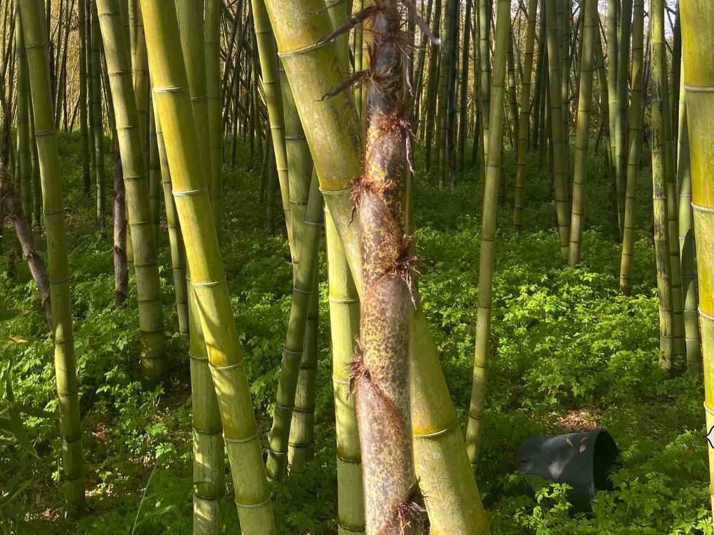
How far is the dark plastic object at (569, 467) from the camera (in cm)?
272.7
